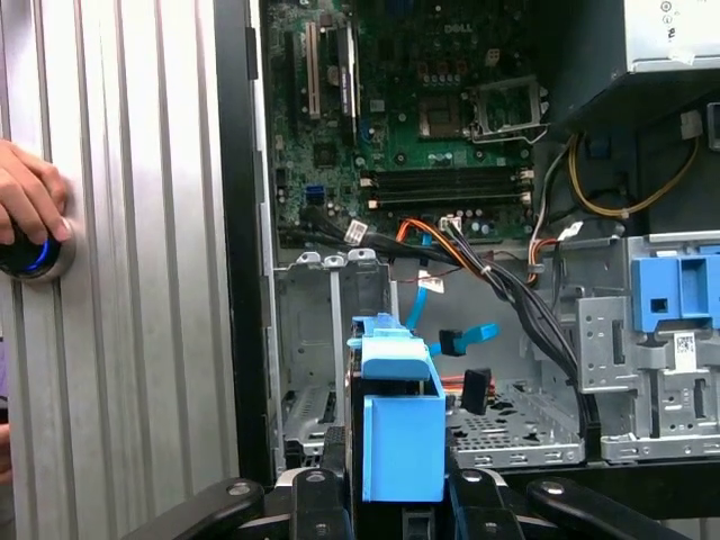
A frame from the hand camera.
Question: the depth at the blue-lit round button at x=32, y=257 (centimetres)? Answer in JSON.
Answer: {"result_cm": 41.2}

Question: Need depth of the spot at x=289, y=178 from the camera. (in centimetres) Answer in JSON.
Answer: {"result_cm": 42.3}

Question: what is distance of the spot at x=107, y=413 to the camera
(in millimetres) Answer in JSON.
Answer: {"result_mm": 449}

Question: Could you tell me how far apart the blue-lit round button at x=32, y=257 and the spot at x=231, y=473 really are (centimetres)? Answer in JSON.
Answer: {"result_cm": 28.1}

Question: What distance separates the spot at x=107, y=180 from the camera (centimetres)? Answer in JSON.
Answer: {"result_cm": 44.3}

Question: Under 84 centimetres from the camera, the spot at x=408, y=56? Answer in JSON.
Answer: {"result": true}

